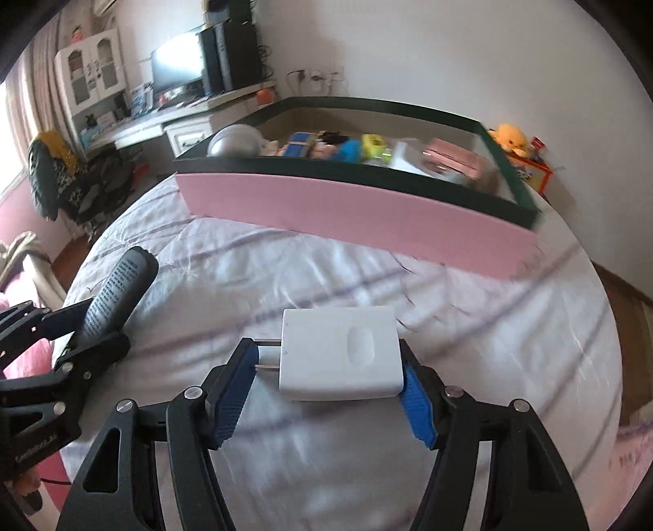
- How far is the point at <369, 432> from me, looking through this camera, in inches?
- About 3.7 inches
- The point at <336, 426> and the point at <255, 222>: which one is nearer to the camera?
- The point at <336, 426>
- Could you estimate how far the point at <300, 120> is from the camera, in inches?
- About 12.6 inches
- What margin of depth does the point at <214, 283> have over the point at <400, 336>, in inches?
- About 1.1 inches
- Please estimate how far the point at <214, 283> lies from the point at <369, 432>. Measure in inches.
- About 5.0 inches
